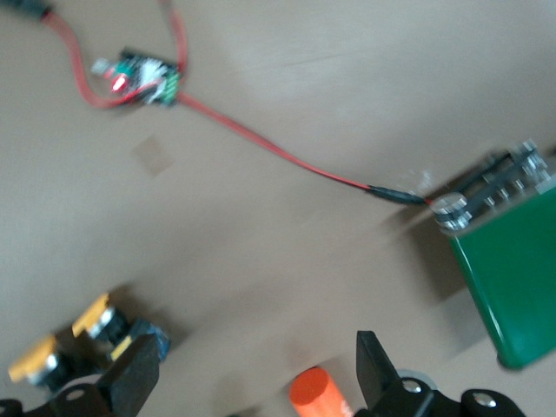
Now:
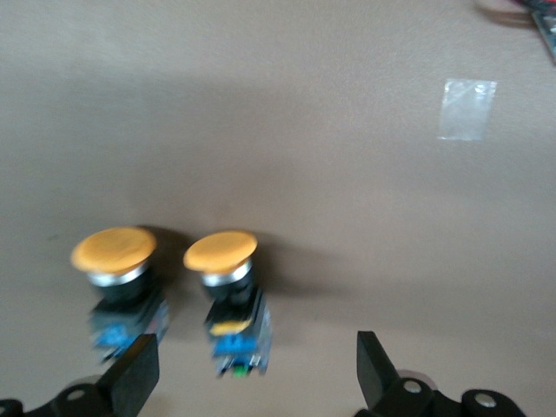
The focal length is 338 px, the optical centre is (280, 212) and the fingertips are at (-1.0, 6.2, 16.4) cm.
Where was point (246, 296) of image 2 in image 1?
[118, 326]
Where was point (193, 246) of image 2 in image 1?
[76, 322]
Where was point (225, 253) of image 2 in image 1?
[90, 312]
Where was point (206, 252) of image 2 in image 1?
[81, 320]
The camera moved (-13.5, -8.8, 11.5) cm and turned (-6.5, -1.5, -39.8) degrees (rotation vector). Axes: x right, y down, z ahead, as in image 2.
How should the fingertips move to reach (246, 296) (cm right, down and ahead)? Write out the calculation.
Match in image 1: (118, 326)
Lens distortion: small
Without the rotation = (118, 326) rotated by (6.5, 1.5, 39.8) degrees = (108, 164)
Parallax in x = 108 - 246 = -138 px
Pixels from centre = 108 - 280 = -172 px
Depth = (focal length * move right - pixels from centre * move ahead) / parallax = (338 * (-13.5) - (-172) * 11.5) / (-138) = (-4563 - (-1978)) / (-138) = -2585 / (-138) = 18.7 cm
Right of the camera = (x - centre x) * depth / focal length = (246 - 280) * 18.7 / 338 = -1.9 cm
Down from the camera = (y - centre y) * depth / focal length = (296 - 212) * 18.7 / 338 = 4.6 cm
From the fingertips = (right, down, depth) - fingertips = (-1.9, 4.6, 18.7) - (-1.0, 6.2, 16.4) = (-0.9, -1.6, 2.3) cm
Between the fingers? no
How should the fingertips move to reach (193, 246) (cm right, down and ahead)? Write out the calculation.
Match in image 1: (76, 322)
Lens distortion: small
Without the rotation = (76, 322) rotated by (6.5, 1.5, 39.8) degrees = (79, 135)
Parallax in x = 79 - 193 = -114 px
Pixels from centre = 79 - 280 = -201 px
Depth = (focal length * move right - pixels from centre * move ahead) / parallax = (338 * (-13.5) - (-201) * 11.5) / (-114) = (-4563 - (-2311.5)) / (-114) = -2251.5 / (-114) = 19.8 cm
Right of the camera = (x - centre x) * depth / focal length = (193 - 280) * 19.8 / 338 = -5.1 cm
Down from the camera = (y - centre y) * depth / focal length = (246 - 212) * 19.8 / 338 = 2.0 cm
From the fingertips = (right, down, depth) - fingertips = (-5.1, 2.0, 19.8) - (-1.0, 6.2, 16.4) = (-4.1, -4.2, 3.4) cm
Between the fingers? no
